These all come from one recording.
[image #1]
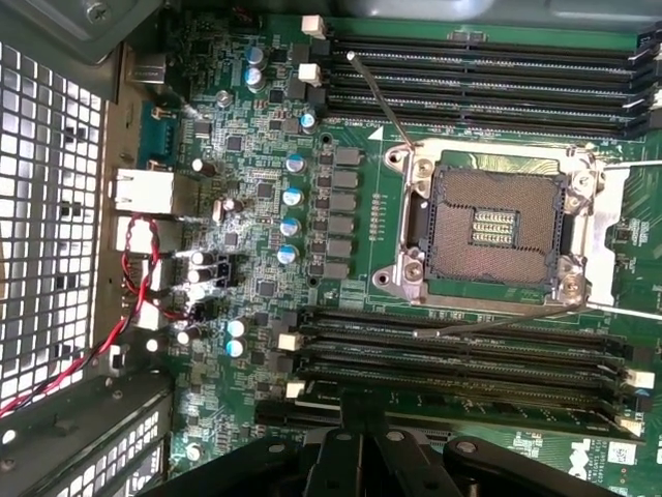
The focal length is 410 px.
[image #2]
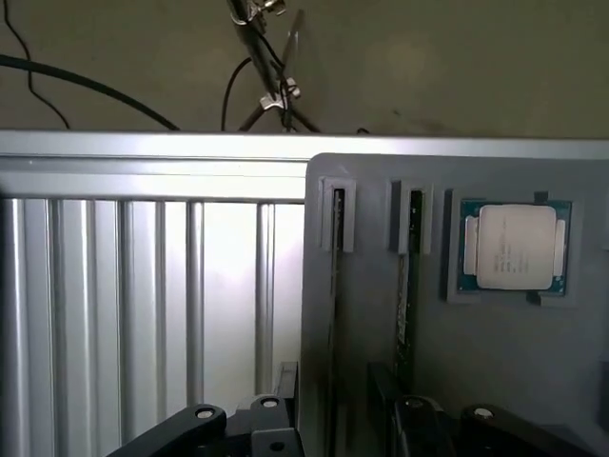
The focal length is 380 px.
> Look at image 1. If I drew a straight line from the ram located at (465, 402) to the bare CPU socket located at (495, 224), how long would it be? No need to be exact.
I'd say 81 mm.
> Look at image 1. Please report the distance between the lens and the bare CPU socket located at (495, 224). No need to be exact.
It's 184 mm away.
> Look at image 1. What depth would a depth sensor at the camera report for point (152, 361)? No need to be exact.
The camera is 198 mm from point (152, 361).
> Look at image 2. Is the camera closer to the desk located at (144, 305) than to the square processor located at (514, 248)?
no
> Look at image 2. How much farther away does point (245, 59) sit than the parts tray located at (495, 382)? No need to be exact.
Point (245, 59) is 838 mm farther back.
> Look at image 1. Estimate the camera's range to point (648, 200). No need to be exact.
That's 180 mm.
